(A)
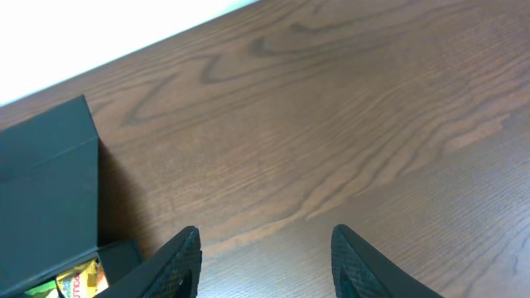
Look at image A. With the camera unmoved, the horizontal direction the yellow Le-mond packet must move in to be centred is right.
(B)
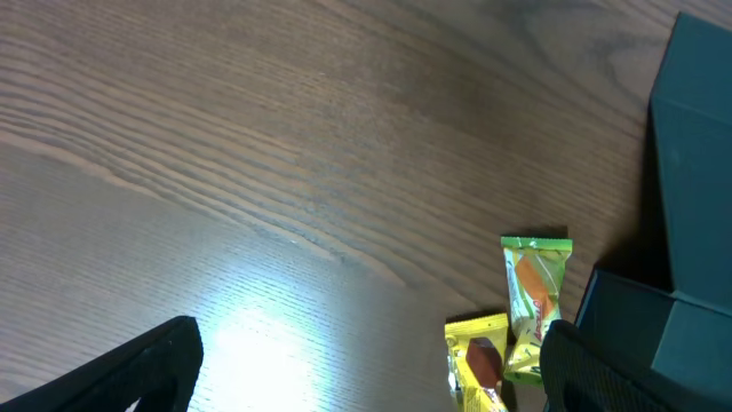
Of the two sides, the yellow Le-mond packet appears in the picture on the right.
